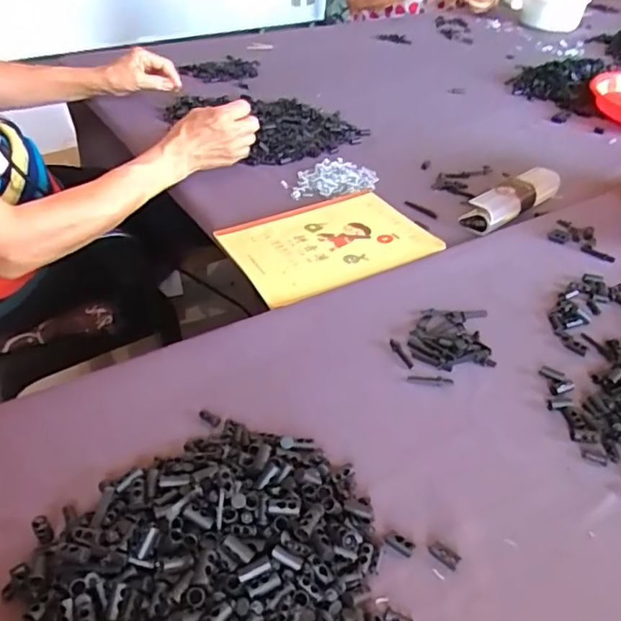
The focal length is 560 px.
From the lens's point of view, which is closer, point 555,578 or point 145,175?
point 555,578

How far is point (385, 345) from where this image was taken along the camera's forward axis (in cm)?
48.0

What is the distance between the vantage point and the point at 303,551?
0.32 metres

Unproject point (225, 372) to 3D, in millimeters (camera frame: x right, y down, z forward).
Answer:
(-66, 48, 430)

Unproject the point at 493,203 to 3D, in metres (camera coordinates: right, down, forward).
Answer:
(0.218, -0.128, 0.666)

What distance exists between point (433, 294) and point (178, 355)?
0.25 metres

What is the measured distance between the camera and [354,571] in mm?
324

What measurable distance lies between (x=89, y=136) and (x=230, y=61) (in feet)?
1.03

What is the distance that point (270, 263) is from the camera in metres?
0.57

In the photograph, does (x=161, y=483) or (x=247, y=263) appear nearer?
(x=161, y=483)

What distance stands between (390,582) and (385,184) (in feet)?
1.77

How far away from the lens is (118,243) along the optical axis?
0.70 meters

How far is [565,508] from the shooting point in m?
0.37

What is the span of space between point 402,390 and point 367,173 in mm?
402

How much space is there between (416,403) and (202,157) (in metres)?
0.43

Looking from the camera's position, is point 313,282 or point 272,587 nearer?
point 272,587

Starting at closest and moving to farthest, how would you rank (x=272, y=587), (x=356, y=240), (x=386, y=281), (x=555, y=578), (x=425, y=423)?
(x=272, y=587) → (x=555, y=578) → (x=425, y=423) → (x=386, y=281) → (x=356, y=240)

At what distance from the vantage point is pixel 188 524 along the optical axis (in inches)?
12.82

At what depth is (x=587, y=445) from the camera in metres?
0.41

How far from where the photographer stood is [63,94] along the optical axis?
88.3cm

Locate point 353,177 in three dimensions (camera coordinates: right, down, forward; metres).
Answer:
(0.057, -0.178, 0.748)

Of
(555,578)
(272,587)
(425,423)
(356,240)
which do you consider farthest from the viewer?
(356,240)

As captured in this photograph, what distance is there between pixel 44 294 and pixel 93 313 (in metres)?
0.07
